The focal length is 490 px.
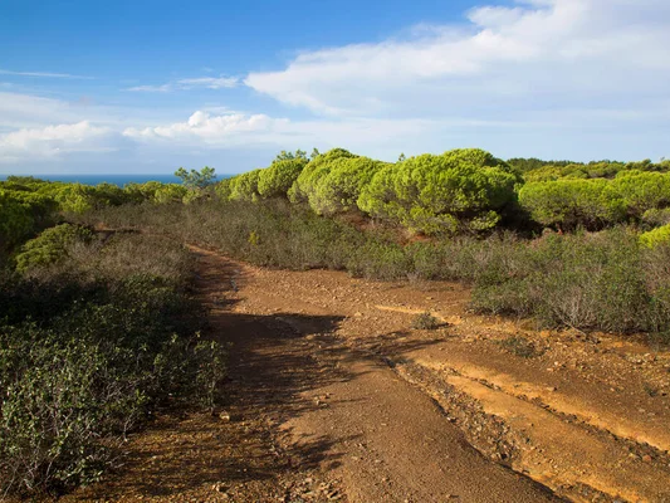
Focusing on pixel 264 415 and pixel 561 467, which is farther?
pixel 264 415

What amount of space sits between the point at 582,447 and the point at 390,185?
12.5 m

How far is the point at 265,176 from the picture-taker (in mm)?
25147

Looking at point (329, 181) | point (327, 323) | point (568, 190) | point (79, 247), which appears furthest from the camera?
point (329, 181)

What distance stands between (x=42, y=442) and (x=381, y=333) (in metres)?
5.25

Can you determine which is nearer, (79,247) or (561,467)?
(561,467)

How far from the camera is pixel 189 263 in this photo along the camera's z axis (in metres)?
13.9

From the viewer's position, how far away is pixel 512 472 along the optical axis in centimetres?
387

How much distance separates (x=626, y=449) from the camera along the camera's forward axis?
410 centimetres

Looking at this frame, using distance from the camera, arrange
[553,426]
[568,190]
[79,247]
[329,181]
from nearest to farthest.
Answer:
[553,426] → [79,247] → [568,190] → [329,181]

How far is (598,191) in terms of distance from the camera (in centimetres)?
1369

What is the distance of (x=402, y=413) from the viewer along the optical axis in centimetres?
484

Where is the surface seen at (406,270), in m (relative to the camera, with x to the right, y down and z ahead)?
(1.69, 0.46, 11.46)

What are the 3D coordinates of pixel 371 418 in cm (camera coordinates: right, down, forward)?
(35, 161, 472)

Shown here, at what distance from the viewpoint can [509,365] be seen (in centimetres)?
609

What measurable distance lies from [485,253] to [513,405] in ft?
20.0

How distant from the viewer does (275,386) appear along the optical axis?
5.72 meters

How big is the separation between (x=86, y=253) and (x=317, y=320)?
6230mm

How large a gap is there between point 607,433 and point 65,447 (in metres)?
4.47

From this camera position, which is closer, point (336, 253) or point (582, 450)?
point (582, 450)

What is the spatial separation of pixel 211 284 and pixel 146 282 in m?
4.53

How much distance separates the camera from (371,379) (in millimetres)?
5773

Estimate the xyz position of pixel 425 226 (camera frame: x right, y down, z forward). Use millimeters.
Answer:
(2675, -723, 14390)
